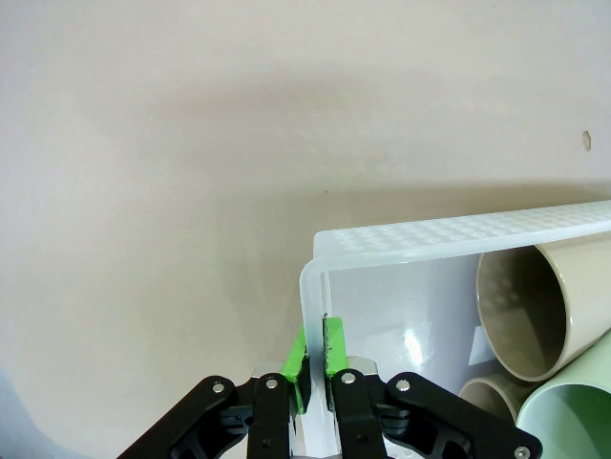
- What is the Euclidean distance between the spot at pixel (203, 374) and the spot at pixel (508, 46)?
(A) 135 centimetres
(B) 33 centimetres
(C) 84 centimetres
(D) 52 centimetres
- B
- From where the camera sits, does the spot at pixel (508, 46) lie nearer than the spot at pixel (434, 244)?
(A) No
(B) Yes
- A
- How far away does the spot at pixel (539, 48) sit from the point where this was shot?
(A) 17 centimetres
(B) 28 centimetres
- A
- Depth comparison between the spot at pixel (54, 426) and the spot at pixel (203, 374): which is farther?
(A) the spot at pixel (54, 426)
(B) the spot at pixel (203, 374)
- A
